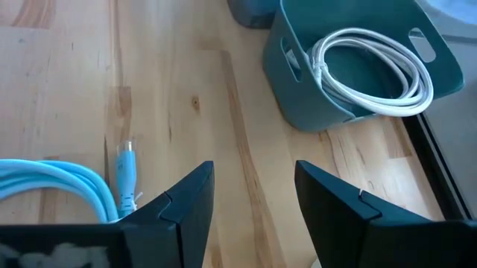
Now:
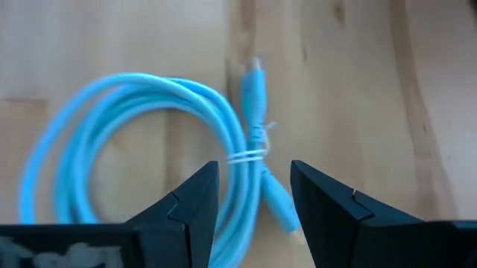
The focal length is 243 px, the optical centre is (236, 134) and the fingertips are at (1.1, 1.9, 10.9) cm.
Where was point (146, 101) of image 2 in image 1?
[20, 182]
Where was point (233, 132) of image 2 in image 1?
[106, 203]
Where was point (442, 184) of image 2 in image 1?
[268, 221]
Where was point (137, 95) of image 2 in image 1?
[10, 177]
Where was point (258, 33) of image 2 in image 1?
[133, 118]
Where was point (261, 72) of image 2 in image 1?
[132, 152]
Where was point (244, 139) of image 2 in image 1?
[116, 209]
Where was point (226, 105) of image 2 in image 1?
[100, 180]
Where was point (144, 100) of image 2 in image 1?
[18, 181]
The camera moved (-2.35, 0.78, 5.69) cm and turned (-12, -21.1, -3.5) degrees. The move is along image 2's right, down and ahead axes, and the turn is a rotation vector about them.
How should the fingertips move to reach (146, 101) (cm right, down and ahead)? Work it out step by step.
In image 1: (20, 182)
Lens distortion: small, but the parallax is too slight for a reliable depth
Depth ~ 16.2 cm
Right of the camera = (x - centre x) * depth / focal length = (146 - 236) * 16.2 / 243 = -6.0 cm
Down from the camera = (y - centre y) * depth / focal length = (101 - 134) * 16.2 / 243 = -2.2 cm
From the fingertips = (right, down, depth) - fingertips = (-6.0, -2.2, 16.2) - (1.1, 1.9, 10.9) = (-7.1, -4.1, 5.3) cm
Is that point where the fingertips would close? no
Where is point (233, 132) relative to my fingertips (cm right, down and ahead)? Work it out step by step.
In image 1: (106, 203)
Lens distortion: small
Without the rotation = (106, 203) rotated by (12, 21.1, 3.5) degrees = (206, 141)
Parallax in x = 206 - 233 = -27 px
Pixels from centre = 206 - 236 = -30 px
Depth = (focal length * move right - pixels from centre * move ahead) / parallax = (243 * (-2.35) - (-30) * 5.69) / (-27) = (-571.05 - (-170.7)) / (-27) = -400.35 / (-27) = 14.8 cm
Right of the camera = (x - centre x) * depth / focal length = (233 - 236) * 14.8 / 243 = -0.2 cm
Down from the camera = (y - centre y) * depth / focal length = (132 - 134) * 14.8 / 243 = -0.1 cm
From the fingertips = (right, down, depth) - fingertips = (-0.2, -0.1, 14.8) - (1.1, 1.9, 10.9) = (-1.3, -2.0, 3.9) cm
Is that point where the fingertips would close? no
